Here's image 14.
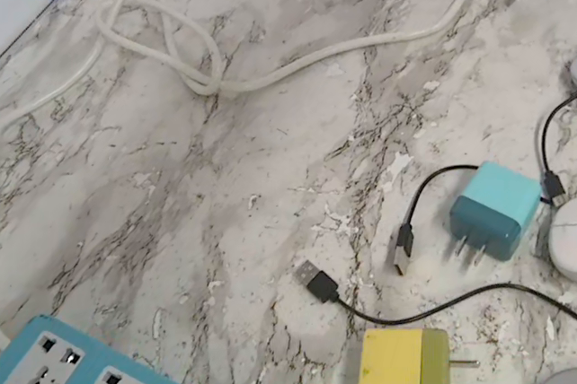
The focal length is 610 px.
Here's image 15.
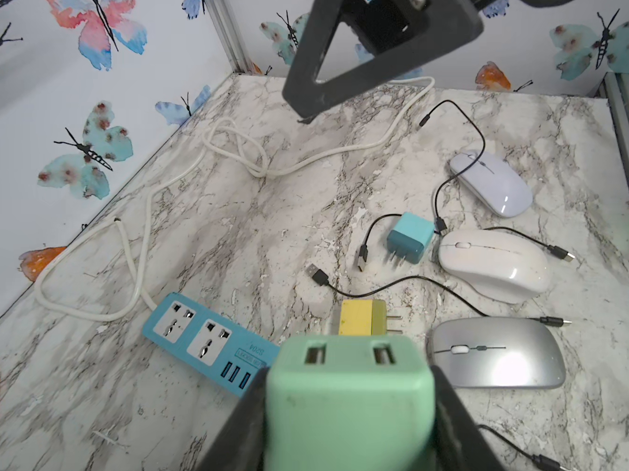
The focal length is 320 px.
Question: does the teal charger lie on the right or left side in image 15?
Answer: Right

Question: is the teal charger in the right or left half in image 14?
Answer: Right

